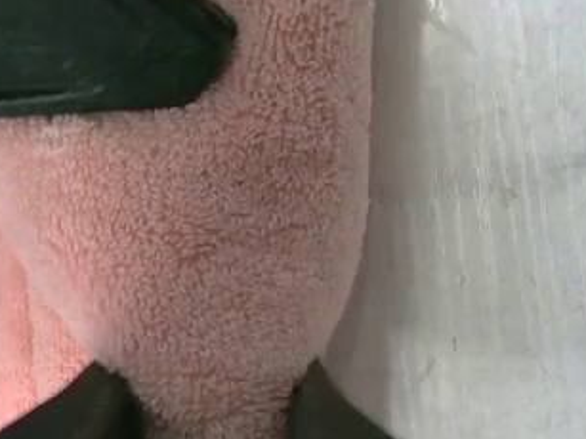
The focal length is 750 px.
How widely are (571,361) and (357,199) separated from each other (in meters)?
0.07

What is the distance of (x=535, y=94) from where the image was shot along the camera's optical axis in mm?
152

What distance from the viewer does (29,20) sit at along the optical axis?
0.10 m

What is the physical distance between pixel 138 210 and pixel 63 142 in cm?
1.6

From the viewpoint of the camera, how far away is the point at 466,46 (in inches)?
6.00

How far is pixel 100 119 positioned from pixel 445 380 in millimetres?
102

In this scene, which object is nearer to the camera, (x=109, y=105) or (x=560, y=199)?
(x=109, y=105)

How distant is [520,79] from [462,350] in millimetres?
59

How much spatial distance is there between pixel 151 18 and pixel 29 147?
29mm

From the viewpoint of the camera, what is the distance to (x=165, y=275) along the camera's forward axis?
11.2cm

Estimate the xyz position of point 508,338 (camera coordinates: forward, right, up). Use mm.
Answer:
(166, 47, -26)

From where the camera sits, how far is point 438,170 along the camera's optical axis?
6.31 inches

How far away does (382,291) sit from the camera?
170 millimetres

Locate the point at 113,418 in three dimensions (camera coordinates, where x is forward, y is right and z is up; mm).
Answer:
(98, -24, -27)

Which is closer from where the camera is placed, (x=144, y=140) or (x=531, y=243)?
(x=144, y=140)

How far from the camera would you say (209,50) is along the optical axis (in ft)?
0.35

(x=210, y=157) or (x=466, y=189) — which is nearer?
(x=210, y=157)

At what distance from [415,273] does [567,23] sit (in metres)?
0.06

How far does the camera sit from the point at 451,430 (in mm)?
175

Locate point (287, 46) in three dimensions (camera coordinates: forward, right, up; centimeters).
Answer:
(11.1, -0.1, 2.5)

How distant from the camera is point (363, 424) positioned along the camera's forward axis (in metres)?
0.10
